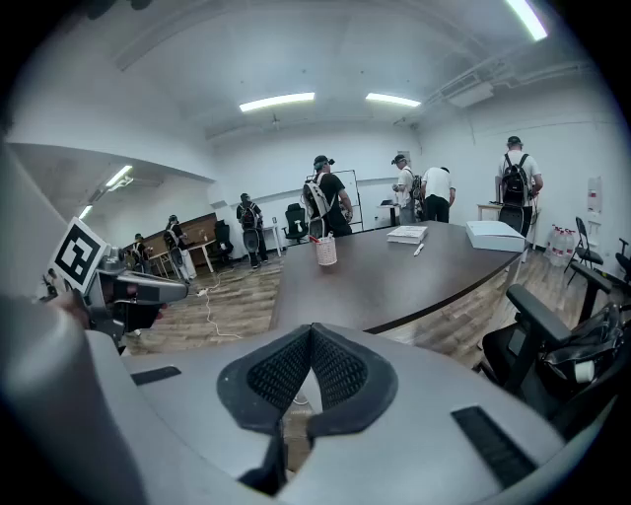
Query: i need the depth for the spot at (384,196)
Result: approximately 3.77 m
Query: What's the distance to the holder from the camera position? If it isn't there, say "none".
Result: approximately 0.59 m
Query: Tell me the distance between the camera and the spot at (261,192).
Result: approximately 3.44 m
